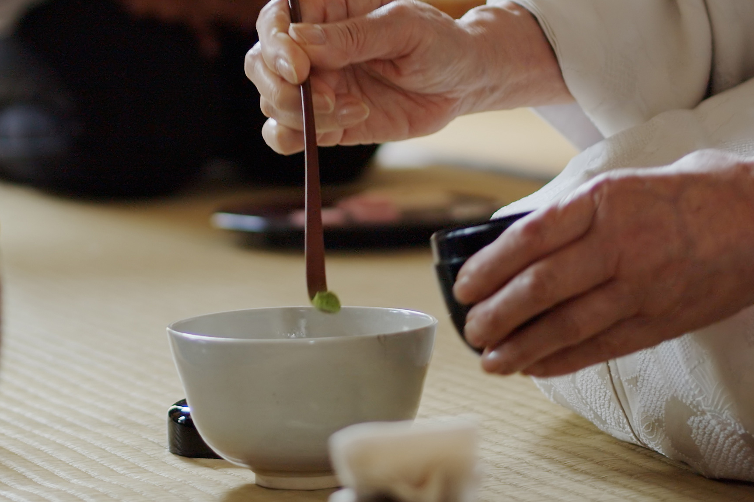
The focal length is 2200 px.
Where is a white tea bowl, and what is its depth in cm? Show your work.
Location: (298, 382)
Opposite edges: (186, 399), (427, 359)
Size in the image = √((427 − 186)² + (399 − 359)²) = 244 px
Physical size ≈ 11.6 cm
Depth = focal length × physical size ÷ size in the image = 2200 × 11.6 ÷ 244 = 104.6 cm
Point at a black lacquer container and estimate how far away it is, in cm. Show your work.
Location: (460, 253)
Opposite edges: (453, 327), (477, 224)
Size in the image = √((477 − 453)² + (327 − 224)²) = 106 px
Physical size ≈ 5.0 cm
Depth = focal length × physical size ÷ size in the image = 2200 × 5.0 ÷ 106 = 103.8 cm
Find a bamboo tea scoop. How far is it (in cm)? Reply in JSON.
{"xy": [312, 180], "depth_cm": 112.2}
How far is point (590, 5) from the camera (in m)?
1.31
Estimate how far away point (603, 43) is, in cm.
130.4
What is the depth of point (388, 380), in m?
1.05
